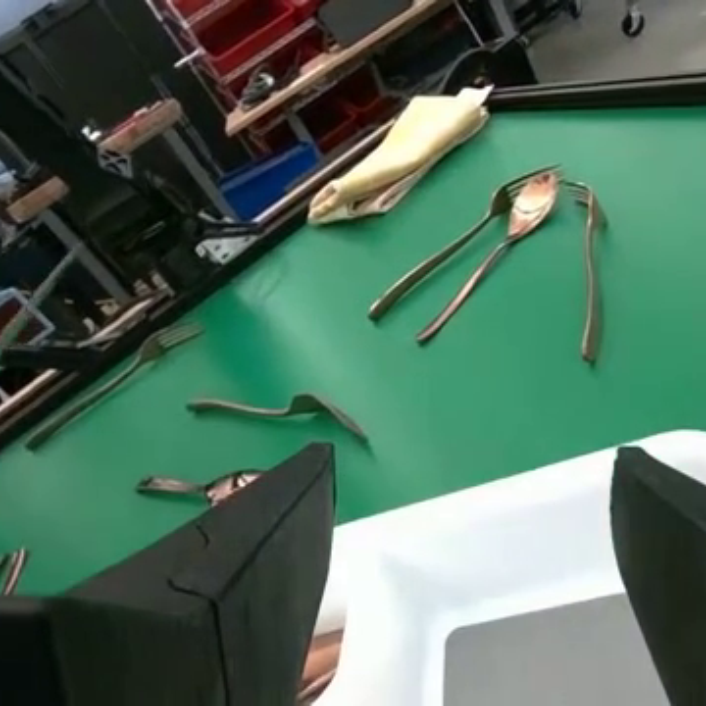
Of the utensil @ (538, 195) and the silverware @ (306, 403), the one closer to the gripper's fingertips is the silverware.
The straight-line distance between the gripper tips and the thin copper handle @ (430, 332) is 294 mm.
